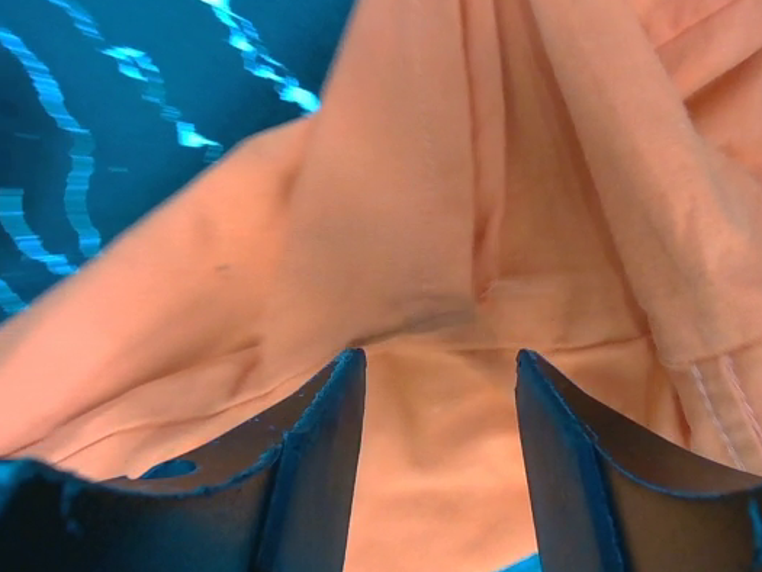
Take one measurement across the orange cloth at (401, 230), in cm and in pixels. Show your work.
Physical size ≈ 17.3 cm
Opposite edges: (342, 49), (510, 562)
Size in the image = √((510 − 342)² + (562 − 49)²) = 540 px
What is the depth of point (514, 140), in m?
0.15
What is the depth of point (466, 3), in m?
0.14
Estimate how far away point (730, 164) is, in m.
0.13
